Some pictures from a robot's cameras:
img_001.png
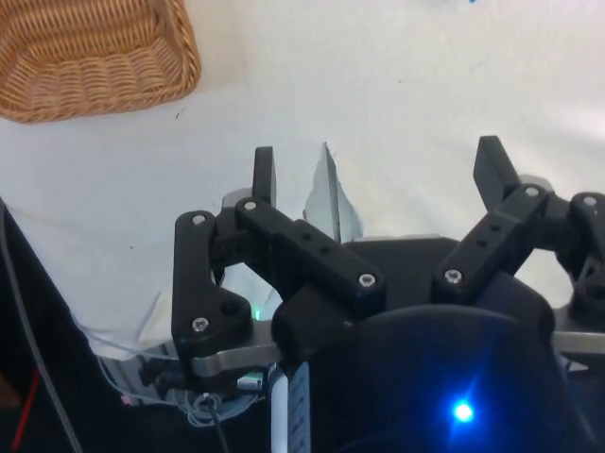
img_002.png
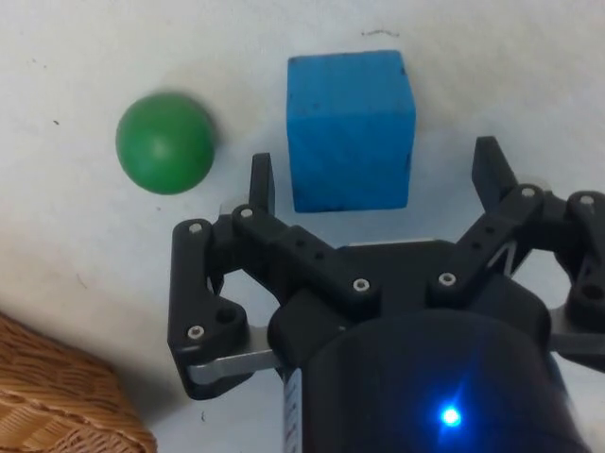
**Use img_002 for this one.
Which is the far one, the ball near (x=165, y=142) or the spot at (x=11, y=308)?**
The spot at (x=11, y=308).

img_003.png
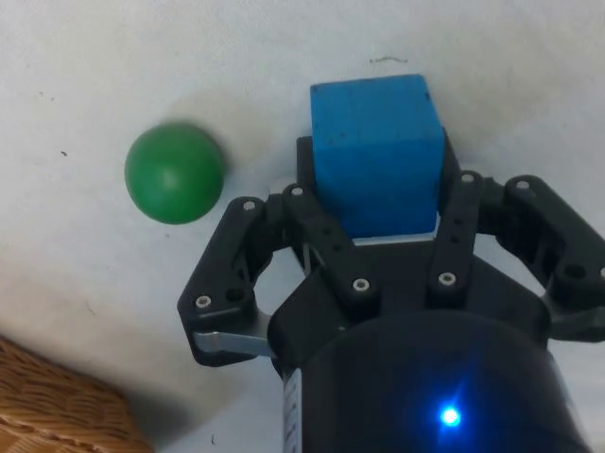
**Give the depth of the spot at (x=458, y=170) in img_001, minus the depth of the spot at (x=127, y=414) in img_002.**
282 millimetres.

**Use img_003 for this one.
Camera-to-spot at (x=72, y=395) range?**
Approx. 369 millimetres.

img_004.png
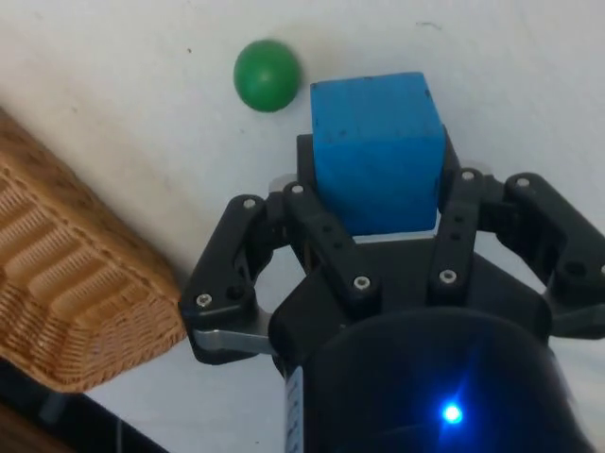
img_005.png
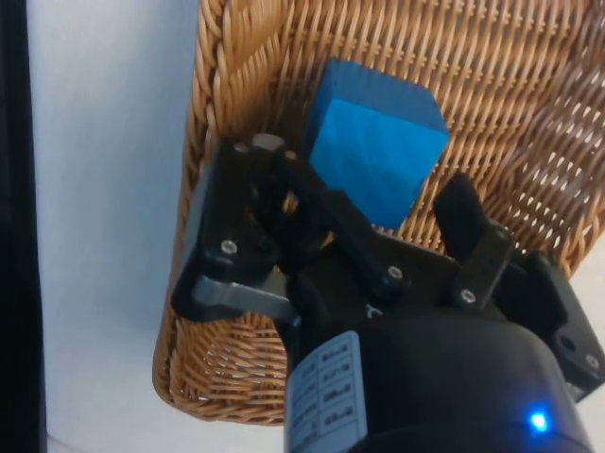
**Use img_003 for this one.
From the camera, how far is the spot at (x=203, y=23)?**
Approx. 233 millimetres.

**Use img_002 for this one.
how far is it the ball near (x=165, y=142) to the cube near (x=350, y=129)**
Approx. 76 millimetres.

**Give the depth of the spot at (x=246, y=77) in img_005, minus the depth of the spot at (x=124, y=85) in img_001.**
-283 millimetres.

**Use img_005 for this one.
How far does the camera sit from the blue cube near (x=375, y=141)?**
Approx. 226 millimetres.

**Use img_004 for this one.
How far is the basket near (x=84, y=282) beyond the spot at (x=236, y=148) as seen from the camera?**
Approx. 90 millimetres.

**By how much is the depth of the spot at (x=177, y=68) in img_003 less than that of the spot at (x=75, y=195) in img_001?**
417 millimetres.

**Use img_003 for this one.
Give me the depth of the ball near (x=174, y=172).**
Approx. 236 millimetres.

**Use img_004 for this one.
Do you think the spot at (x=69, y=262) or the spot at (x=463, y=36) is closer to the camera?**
The spot at (x=463, y=36).

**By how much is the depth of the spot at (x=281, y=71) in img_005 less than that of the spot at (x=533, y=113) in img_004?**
124 millimetres.

